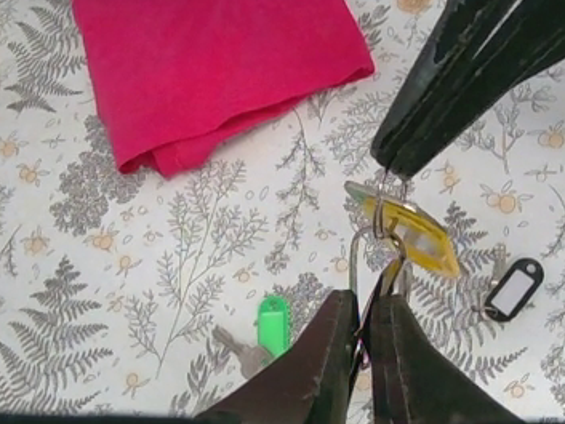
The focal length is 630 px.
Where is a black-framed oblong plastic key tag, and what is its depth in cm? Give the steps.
Pixel: (524, 276)
Edges: (491, 319), (536, 261)
Size in the image = √((536 − 491)² + (319 − 261)²) = 73 px
True size ≈ 4.9 cm
Distance = focal length × true size / size in the image = 630 × 4.9 / 73 = 42.3 cm
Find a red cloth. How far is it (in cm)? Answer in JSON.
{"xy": [215, 20], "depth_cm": 48.8}
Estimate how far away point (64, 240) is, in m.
0.480
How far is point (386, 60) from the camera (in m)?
0.476
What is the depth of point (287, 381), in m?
0.088
